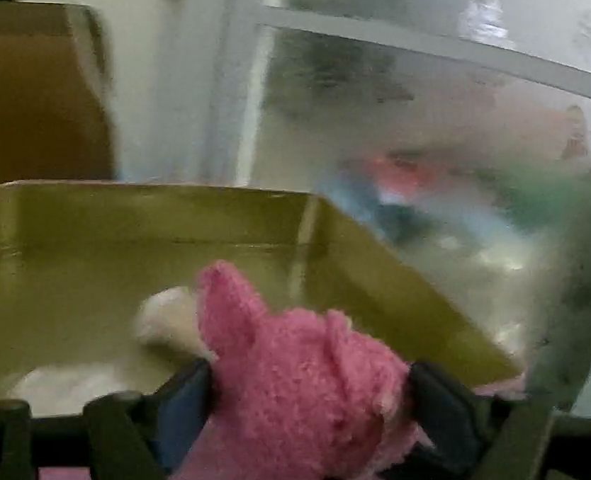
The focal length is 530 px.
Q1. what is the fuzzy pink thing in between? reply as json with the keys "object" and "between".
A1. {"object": "fuzzy pink thing", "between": "the dark gripper fingers"}

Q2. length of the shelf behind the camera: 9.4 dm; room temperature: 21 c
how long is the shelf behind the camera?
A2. 9.4 dm

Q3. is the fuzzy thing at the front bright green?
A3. no, it's pink.

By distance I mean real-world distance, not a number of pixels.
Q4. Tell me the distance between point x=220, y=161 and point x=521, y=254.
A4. 38.0 cm

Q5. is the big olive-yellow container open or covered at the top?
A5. it's open at the top.

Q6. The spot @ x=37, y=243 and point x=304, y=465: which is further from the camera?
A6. The spot @ x=37, y=243

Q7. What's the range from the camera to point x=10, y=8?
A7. 40.2 cm

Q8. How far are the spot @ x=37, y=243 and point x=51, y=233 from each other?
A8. 1.6 cm

